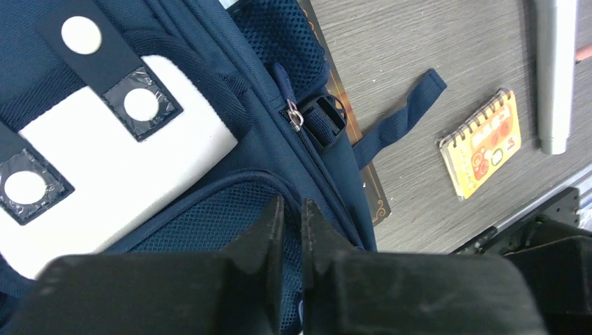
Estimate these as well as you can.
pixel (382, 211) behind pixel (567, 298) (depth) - 21.3 cm
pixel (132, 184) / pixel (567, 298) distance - 16.5 cm
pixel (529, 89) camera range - 36.0 cm
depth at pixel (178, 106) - 14.5 cm
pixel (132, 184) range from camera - 13.8 cm
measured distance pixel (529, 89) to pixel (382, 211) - 24.7 cm
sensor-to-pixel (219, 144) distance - 15.5 cm
